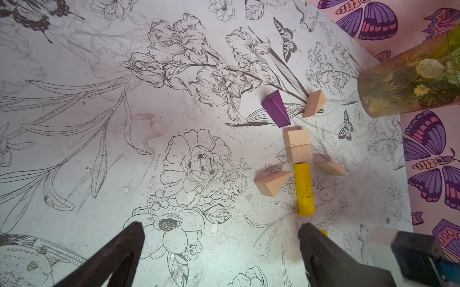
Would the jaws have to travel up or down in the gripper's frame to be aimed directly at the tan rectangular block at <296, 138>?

down

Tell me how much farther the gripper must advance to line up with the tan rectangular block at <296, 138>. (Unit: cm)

22.1 centimetres

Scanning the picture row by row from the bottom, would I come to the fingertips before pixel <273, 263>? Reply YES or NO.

NO

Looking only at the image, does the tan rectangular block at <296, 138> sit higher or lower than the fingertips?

higher

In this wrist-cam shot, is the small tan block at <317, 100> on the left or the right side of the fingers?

right

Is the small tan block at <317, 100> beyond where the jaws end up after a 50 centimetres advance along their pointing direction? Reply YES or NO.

NO

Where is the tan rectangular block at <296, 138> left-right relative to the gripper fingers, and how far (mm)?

right 144 millimetres

